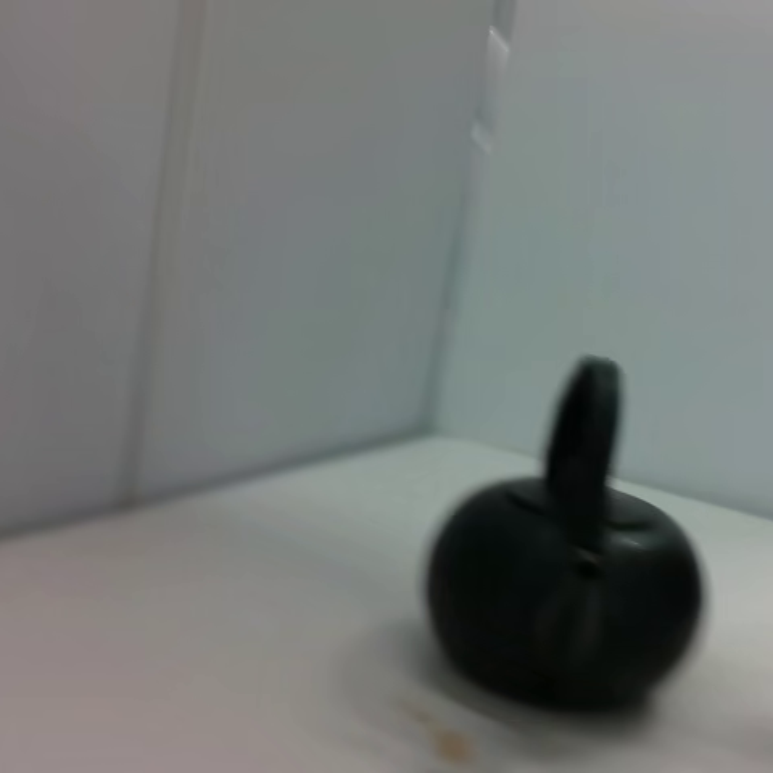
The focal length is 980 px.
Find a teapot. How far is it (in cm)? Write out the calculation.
Pixel: (566, 585)
Edge pixels: (496, 483), (688, 645)
Size in the image = √((688 - 496)² + (645 - 483)²) = 251 px
Actual size ≈ 10.7 cm
Depth = focal length · actual size / size in the image = 980 · 10.7 / 251 = 41.8 cm
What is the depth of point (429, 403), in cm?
98.1
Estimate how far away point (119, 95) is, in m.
0.55
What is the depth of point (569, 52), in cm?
87.3
